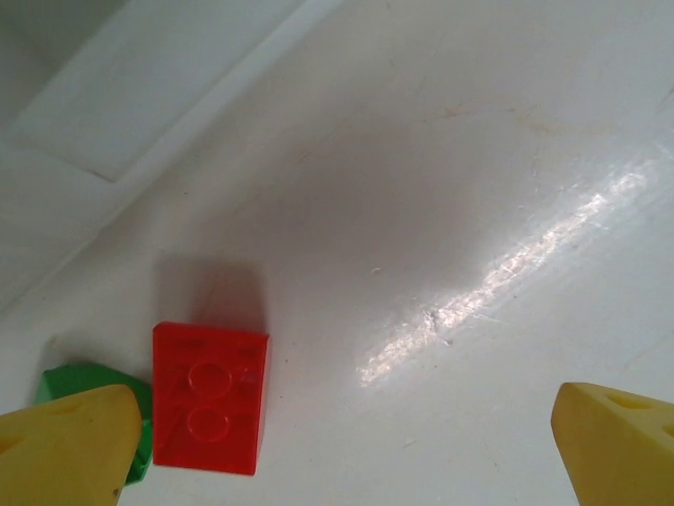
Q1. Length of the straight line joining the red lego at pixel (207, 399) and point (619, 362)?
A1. ~14.0 centimetres

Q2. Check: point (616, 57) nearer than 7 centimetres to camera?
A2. No.

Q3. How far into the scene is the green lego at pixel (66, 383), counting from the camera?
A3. Looks like 13.2 centimetres.

